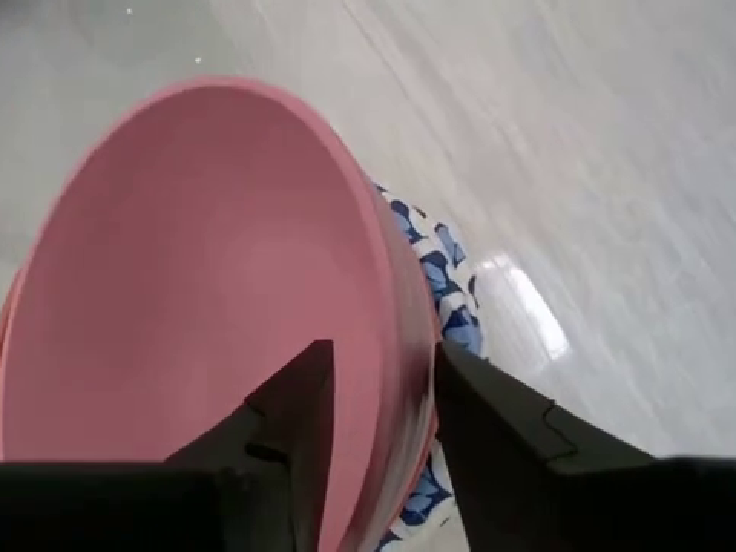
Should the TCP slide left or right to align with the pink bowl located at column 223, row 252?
Left.
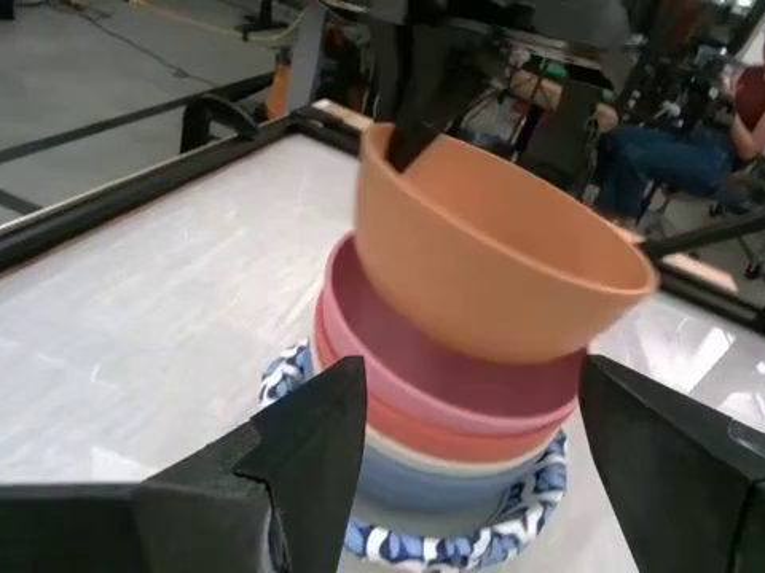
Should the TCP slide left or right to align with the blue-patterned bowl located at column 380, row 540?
Left.
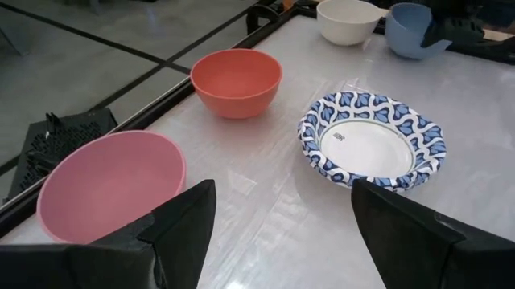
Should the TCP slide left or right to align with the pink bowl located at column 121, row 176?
Left.
